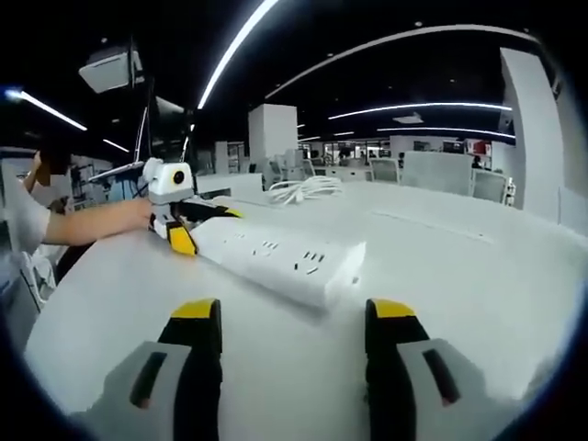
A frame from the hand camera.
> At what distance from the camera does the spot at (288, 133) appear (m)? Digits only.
4.86
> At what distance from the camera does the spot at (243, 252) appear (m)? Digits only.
0.18
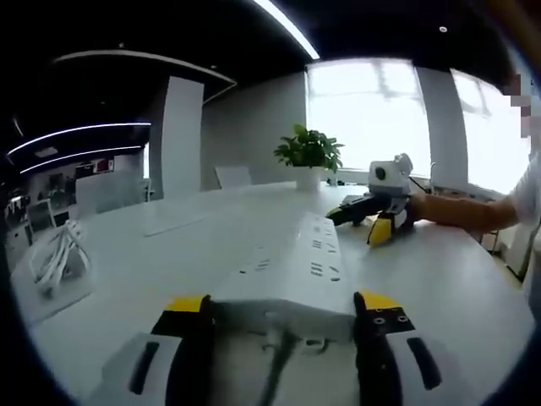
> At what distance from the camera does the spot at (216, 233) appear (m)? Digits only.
0.29
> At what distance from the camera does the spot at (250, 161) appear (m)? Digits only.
2.90
